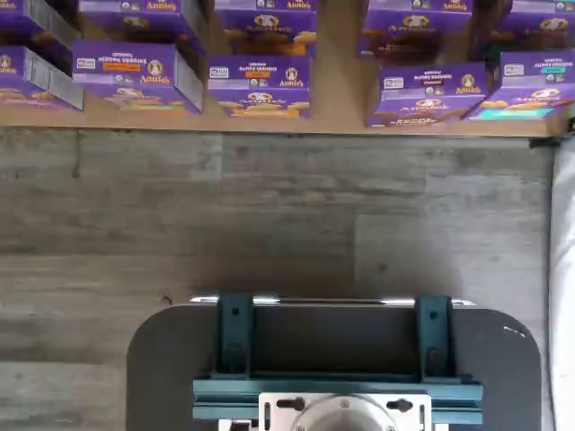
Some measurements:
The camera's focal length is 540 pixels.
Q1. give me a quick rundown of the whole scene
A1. Looking down at a wood-look plank floor, with rows of mostly purple Annie's boxes along the top, upside down in the view. A dark rounded platform with teal brackets and a silvery metal plate fills the bottom of the frame. There's a pale vertical strip along the right edge.

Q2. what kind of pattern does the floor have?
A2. It has a wood-grain plank pattern with visible seams between the boards.

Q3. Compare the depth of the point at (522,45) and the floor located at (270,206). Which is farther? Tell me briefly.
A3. the floor located at (270,206)

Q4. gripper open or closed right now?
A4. I can't tell for sure, since no fingers or jaws are clearly visible, just a metal plate and teal brackets at the bottom.

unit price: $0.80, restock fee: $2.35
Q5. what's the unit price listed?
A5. The unit price is $0.80.

